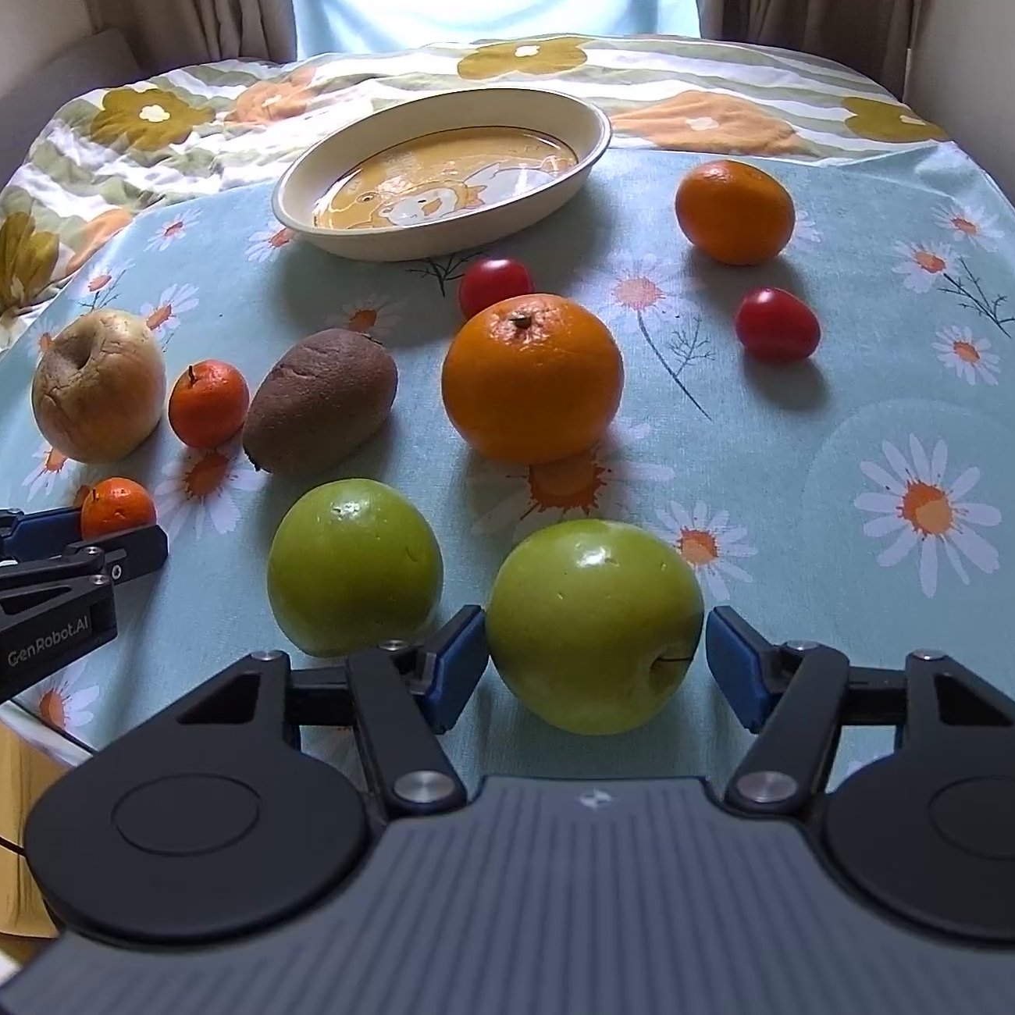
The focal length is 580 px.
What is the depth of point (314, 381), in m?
0.185
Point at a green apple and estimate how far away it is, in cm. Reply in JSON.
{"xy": [596, 607], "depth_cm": 11.4}
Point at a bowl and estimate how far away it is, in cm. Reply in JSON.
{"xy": [436, 199], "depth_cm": 29.9}
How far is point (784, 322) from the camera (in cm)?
21.4
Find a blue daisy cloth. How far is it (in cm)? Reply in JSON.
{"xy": [957, 481], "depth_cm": 19.5}
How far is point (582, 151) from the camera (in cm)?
30.6
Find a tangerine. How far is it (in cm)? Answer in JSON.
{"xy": [532, 368], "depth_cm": 17.2}
